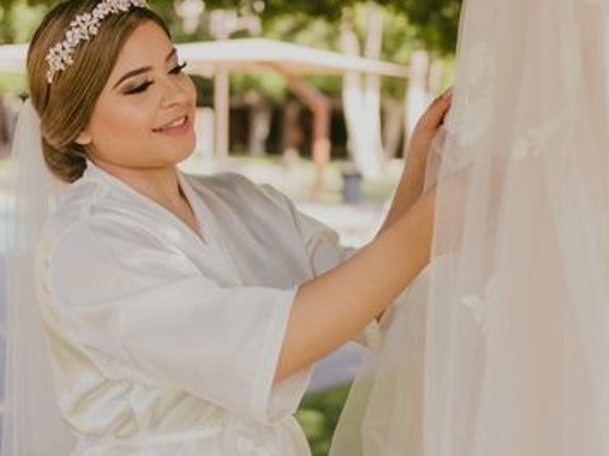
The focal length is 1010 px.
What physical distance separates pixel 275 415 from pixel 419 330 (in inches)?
13.3

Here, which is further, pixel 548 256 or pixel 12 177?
pixel 12 177

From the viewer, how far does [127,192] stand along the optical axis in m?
2.13

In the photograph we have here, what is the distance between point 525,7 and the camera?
1.53m

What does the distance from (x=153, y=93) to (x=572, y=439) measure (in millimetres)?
1148

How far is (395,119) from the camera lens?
1569 inches

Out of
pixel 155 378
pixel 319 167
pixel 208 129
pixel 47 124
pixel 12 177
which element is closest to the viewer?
pixel 155 378

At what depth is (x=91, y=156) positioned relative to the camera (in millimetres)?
2252

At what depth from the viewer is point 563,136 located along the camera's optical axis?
1469mm

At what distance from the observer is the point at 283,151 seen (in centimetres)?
4172

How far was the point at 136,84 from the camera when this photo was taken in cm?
215

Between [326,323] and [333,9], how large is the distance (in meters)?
5.33

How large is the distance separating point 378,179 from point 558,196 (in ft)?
96.1

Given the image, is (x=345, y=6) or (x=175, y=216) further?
(x=345, y=6)

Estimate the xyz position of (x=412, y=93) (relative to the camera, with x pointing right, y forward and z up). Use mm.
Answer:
(3314, 30895, 4132)

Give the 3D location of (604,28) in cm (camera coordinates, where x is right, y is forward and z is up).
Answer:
(42, 141, 28)

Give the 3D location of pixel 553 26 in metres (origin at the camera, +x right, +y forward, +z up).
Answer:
(0.36, 1.47, 0.29)

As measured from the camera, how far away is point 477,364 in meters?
1.58

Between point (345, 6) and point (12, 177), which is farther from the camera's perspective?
point (345, 6)

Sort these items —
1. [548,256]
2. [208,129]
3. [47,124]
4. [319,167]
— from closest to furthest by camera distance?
[548,256], [47,124], [319,167], [208,129]

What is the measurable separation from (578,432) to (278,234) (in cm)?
115

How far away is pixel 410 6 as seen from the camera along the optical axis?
675cm

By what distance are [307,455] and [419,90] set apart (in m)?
29.1
